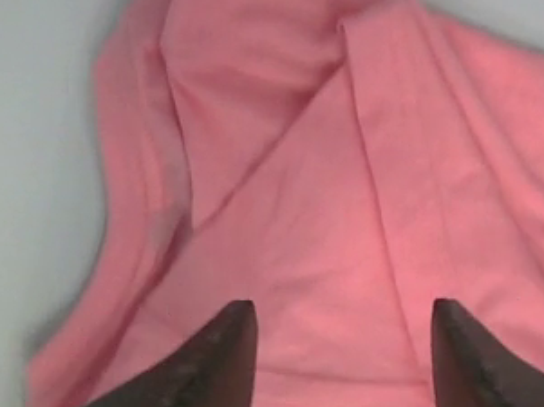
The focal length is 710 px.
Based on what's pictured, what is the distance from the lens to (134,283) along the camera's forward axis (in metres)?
0.285

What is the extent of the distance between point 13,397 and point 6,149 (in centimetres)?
10.2

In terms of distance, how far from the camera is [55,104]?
0.275 m

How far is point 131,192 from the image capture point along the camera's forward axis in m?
0.277

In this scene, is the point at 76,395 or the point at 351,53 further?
the point at 76,395

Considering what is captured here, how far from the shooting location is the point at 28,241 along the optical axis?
0.938 ft

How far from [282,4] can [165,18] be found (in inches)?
1.65

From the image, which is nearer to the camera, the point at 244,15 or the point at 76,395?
the point at 244,15

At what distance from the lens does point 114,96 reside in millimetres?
268

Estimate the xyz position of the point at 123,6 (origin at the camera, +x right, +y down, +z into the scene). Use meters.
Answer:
(-0.054, -0.072, 0.268)

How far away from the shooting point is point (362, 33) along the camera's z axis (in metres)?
0.257

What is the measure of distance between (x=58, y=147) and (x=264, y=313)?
0.101 metres

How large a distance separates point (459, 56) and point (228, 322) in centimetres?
17.7

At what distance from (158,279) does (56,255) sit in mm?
40

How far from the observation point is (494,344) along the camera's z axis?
114mm

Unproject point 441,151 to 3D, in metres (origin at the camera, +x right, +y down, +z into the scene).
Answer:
(0.066, -0.021, 0.268)

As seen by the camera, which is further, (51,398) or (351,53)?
(51,398)

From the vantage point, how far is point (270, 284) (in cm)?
27.6

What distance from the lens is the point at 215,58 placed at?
0.261 m

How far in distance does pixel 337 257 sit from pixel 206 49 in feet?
0.300

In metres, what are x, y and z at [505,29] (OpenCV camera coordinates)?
(0.091, -0.068, 0.270)
